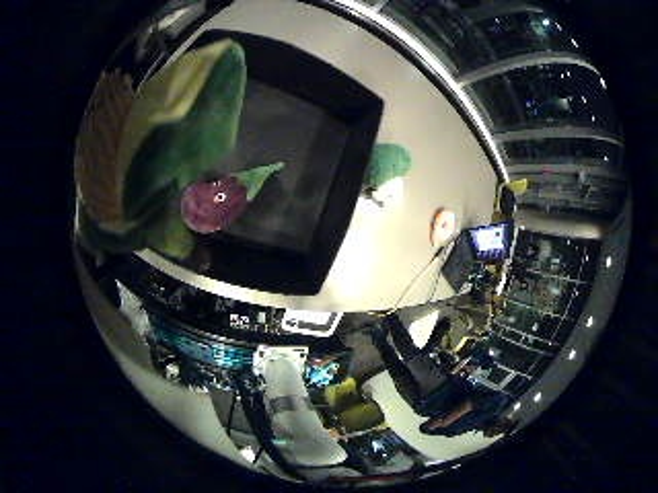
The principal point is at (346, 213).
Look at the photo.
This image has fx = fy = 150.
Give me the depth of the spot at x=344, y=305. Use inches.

The camera is separated from the spot at x=344, y=305 by 16.2 in.

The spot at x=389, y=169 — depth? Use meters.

Looking through the camera, the spot at x=389, y=169 is about 0.340 m away.

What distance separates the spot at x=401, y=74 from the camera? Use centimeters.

The spot at x=401, y=74 is at a depth of 44.0 cm.

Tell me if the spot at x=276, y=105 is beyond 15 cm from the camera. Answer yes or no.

yes

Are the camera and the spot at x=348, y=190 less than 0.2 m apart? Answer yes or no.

no

